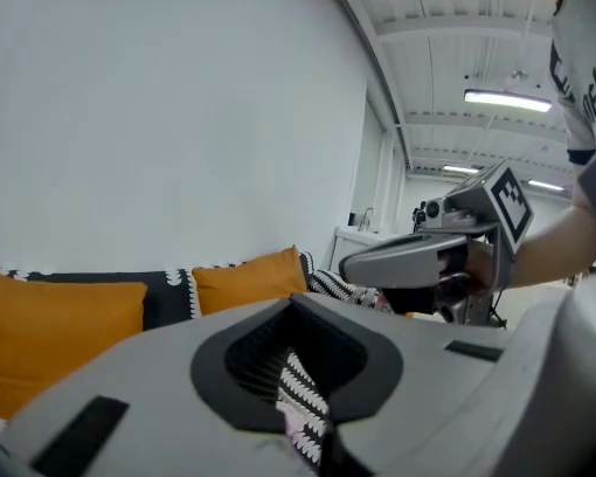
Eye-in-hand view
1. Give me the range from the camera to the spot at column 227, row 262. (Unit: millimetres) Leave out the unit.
670
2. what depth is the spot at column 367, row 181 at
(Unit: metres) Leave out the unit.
2.374
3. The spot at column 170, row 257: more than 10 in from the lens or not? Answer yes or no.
Yes
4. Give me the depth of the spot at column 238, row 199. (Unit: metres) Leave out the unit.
0.644
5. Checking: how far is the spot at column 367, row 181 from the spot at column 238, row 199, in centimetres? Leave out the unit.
221.9
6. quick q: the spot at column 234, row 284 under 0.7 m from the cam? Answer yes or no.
Yes
